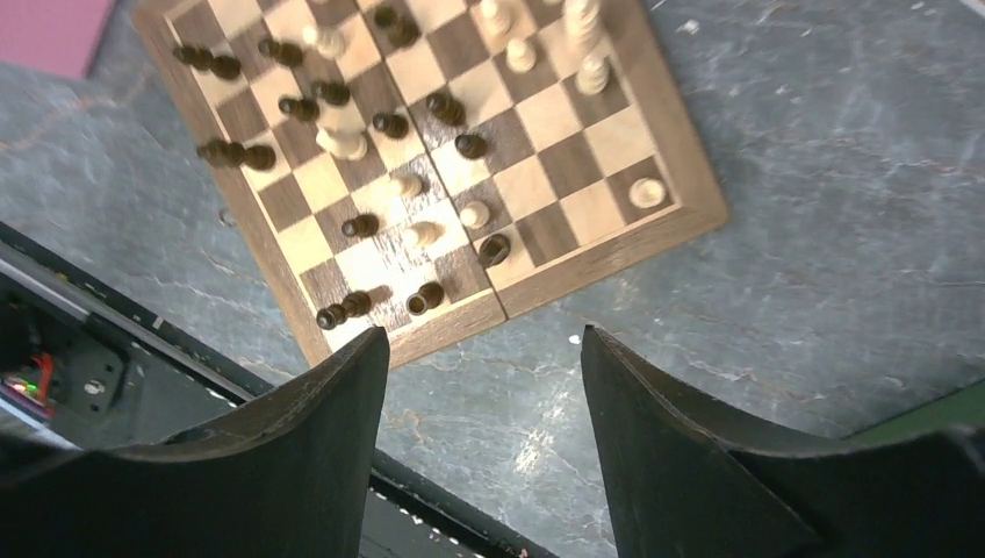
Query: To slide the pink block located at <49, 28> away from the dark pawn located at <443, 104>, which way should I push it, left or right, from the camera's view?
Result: left
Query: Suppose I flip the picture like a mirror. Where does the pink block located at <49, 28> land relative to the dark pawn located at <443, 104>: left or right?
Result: right
